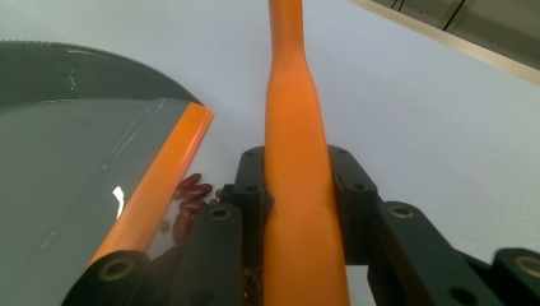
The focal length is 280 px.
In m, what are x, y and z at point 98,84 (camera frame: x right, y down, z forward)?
(-0.117, -0.046, 0.188)

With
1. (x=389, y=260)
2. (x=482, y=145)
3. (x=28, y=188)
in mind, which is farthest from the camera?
(x=482, y=145)

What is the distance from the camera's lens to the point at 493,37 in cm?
111.9

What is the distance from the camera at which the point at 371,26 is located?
12.62 inches

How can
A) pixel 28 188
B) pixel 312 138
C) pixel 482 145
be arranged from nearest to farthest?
pixel 312 138
pixel 28 188
pixel 482 145

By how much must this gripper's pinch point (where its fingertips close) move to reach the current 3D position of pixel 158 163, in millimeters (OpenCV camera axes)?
(-72, 0, 44)

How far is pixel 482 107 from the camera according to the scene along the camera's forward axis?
249 mm

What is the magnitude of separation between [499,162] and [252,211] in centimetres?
21.9

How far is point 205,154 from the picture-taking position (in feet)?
0.554

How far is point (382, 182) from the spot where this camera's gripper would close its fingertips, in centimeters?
9.1

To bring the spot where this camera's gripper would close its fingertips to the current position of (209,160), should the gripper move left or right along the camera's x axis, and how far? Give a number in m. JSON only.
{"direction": "left", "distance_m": 0.045}

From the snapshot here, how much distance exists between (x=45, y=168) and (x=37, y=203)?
2.1 centimetres

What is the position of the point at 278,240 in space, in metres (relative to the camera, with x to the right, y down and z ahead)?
(0.002, 0.024, 0.077)

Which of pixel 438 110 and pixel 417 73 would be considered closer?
pixel 438 110

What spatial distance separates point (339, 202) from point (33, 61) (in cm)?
22.1

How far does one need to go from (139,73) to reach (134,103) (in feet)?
0.082

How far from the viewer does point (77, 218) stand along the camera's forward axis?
133 mm

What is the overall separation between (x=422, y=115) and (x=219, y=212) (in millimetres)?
214

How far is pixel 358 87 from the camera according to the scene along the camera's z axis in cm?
24.0

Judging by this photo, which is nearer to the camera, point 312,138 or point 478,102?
point 312,138

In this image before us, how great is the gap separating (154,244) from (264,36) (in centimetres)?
21.8

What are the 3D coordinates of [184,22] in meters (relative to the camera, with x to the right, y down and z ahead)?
(-0.082, -0.125, 0.264)

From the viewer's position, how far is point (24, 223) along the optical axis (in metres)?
0.128

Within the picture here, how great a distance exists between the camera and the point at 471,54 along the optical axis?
1.179ft

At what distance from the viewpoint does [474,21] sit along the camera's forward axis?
1.128 meters

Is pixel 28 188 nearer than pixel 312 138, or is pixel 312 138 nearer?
pixel 312 138

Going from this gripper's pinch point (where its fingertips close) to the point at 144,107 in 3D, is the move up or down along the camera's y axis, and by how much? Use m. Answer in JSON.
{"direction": "up", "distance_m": 0.037}
